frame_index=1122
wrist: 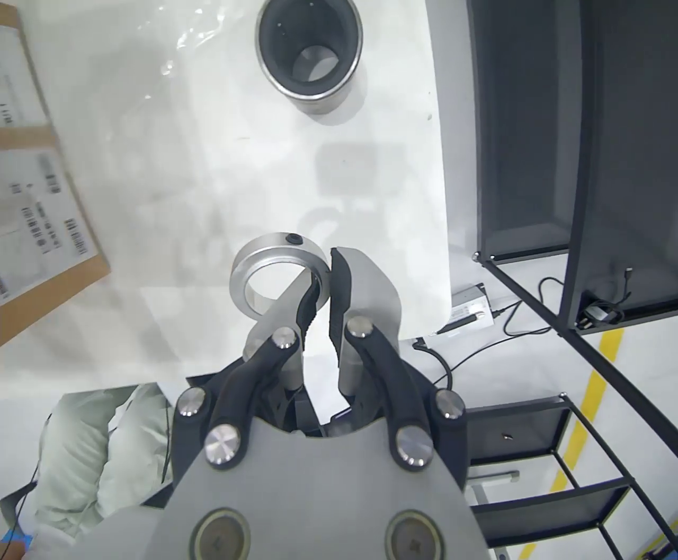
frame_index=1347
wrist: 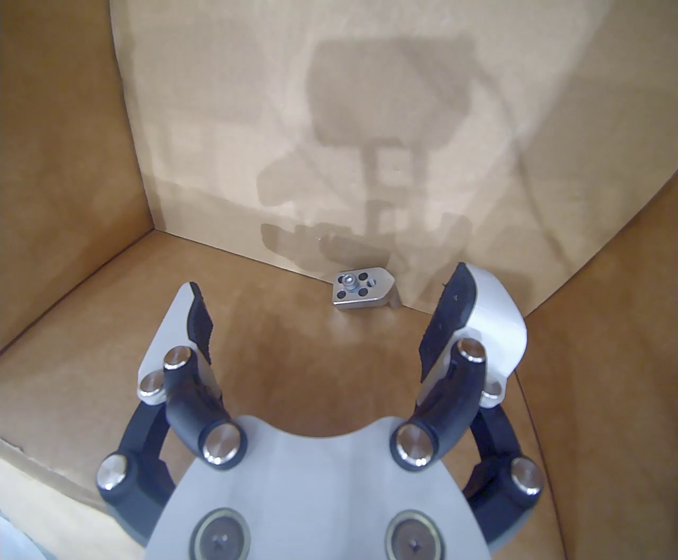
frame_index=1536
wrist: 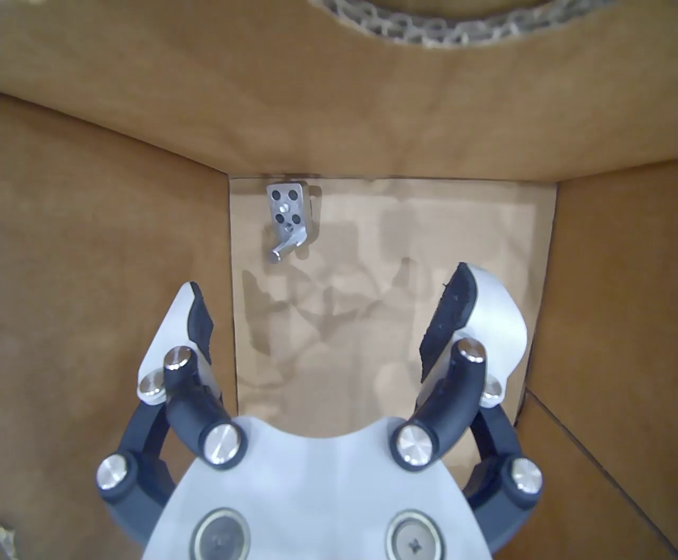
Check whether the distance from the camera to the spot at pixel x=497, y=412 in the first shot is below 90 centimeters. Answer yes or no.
no
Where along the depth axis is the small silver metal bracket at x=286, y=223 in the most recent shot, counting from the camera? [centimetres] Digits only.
16.3
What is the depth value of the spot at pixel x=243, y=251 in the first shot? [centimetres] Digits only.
12.5
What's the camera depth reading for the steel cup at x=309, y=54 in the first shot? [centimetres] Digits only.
16.6
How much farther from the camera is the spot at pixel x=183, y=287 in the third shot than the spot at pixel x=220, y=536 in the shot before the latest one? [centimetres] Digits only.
6.6
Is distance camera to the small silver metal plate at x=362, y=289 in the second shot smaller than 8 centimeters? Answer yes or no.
no
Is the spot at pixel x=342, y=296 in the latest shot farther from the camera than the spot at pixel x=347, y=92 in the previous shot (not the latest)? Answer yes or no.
yes
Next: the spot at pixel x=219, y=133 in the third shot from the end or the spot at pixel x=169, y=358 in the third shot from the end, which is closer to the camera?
spot at pixel x=219, y=133 in the third shot from the end
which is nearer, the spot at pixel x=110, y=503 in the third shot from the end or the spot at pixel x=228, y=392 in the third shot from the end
spot at pixel x=228, y=392 in the third shot from the end
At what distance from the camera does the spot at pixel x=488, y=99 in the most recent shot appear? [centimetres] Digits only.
6.1
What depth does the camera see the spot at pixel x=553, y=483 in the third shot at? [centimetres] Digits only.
14.3
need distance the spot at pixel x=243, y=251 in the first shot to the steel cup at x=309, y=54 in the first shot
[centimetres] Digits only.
14.9
